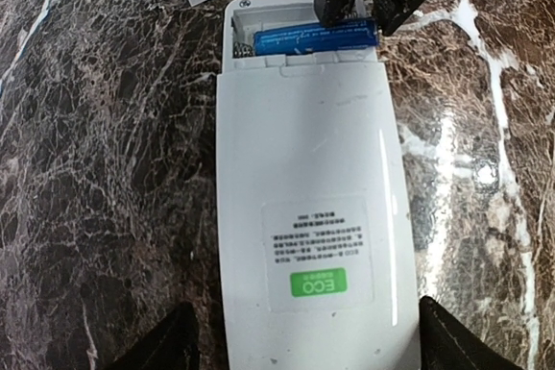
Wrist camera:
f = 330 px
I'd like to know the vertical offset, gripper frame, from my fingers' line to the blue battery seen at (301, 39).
Approximately 3 inches up.
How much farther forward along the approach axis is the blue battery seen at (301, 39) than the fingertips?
Estimated 2 inches.
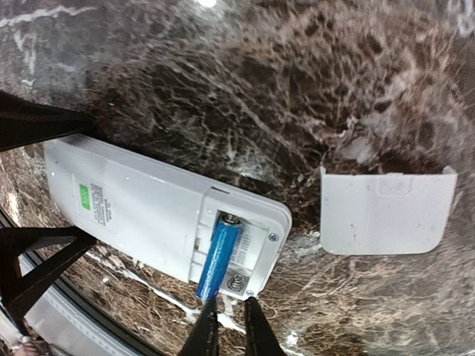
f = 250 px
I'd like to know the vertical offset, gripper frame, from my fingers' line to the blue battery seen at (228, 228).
Approximately 1 inch up.
